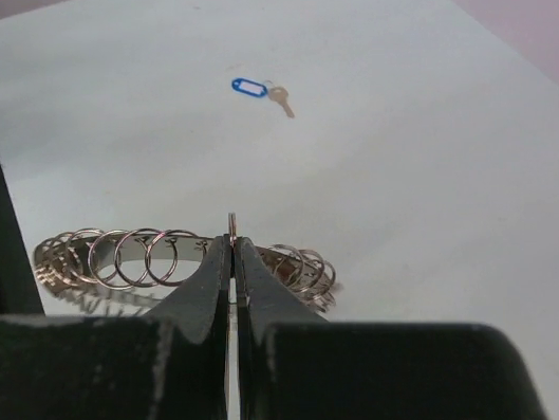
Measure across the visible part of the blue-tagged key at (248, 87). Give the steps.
Actual size ~ 4.9 cm
Edge pixels: (231, 82), (267, 93)
Apparent size = sqrt((267 - 231)**2 + (93 - 82)**2) = 38 px
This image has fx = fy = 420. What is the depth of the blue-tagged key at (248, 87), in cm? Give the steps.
Depth = focal length * actual size / apparent size = 420 * 4.9 / 38 = 54.2 cm
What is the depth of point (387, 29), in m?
0.607
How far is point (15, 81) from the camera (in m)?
0.534
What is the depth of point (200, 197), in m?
0.453
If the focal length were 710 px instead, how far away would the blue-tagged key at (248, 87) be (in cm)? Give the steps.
Depth = focal length * actual size / apparent size = 710 * 4.9 / 38 = 91.6 cm
